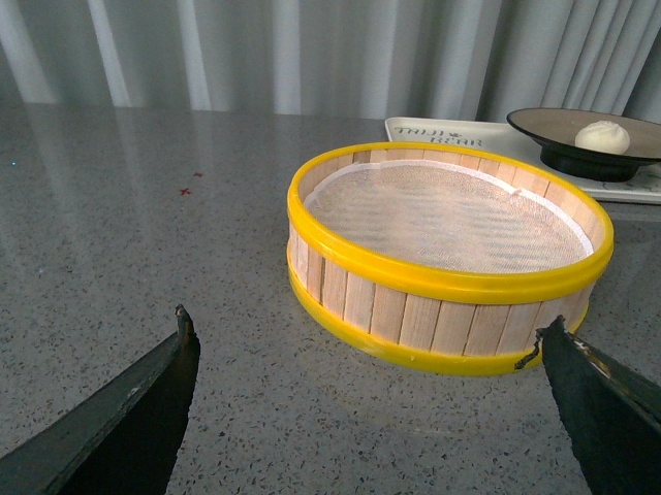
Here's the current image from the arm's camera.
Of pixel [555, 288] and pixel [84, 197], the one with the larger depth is pixel [84, 197].
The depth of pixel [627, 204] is 0.460 m.
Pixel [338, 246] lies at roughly 0.227 m from the camera.
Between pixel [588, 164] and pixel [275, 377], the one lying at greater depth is pixel [588, 164].
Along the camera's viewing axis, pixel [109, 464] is 0.066 m out.
